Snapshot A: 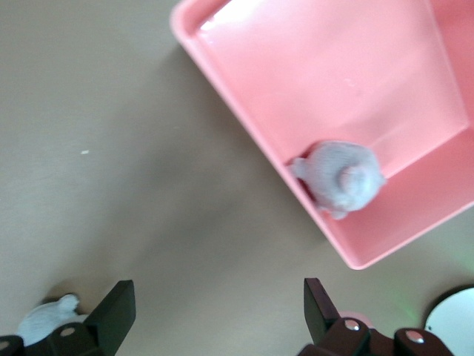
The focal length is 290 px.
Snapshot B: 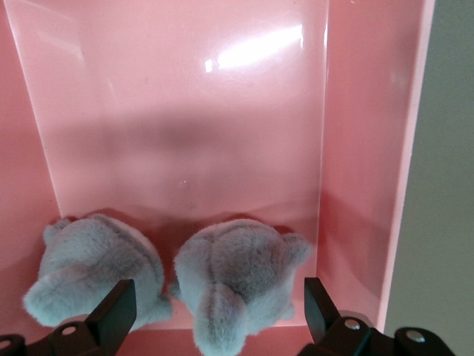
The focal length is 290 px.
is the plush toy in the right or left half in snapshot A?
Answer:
Right.
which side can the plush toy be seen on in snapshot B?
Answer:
Left.
